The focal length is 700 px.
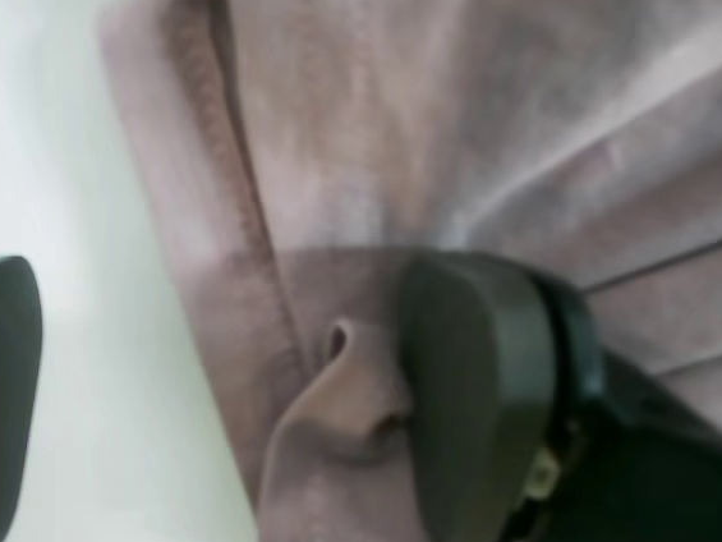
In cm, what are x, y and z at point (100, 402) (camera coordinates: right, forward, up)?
(-5.6, 14.1, -2.8)

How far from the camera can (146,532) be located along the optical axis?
15.2 cm

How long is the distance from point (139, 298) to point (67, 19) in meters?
0.051

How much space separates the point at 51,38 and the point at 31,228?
0.035 metres

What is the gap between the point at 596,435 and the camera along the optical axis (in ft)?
0.269

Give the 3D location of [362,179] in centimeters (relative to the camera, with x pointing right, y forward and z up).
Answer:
(0.0, 10.2, 1.3)

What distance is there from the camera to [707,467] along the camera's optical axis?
7.1 centimetres

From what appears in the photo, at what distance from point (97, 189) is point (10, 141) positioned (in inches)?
0.72

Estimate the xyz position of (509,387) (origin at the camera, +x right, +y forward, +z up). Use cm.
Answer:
(1.6, 7.9, -1.3)

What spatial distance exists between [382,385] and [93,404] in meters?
0.073

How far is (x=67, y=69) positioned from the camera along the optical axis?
0.116m

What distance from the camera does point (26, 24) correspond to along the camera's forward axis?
0.374ft

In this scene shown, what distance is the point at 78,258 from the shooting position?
129 millimetres

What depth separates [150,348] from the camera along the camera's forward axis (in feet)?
0.444

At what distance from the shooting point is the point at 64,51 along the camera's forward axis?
115 millimetres

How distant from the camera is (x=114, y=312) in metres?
0.133
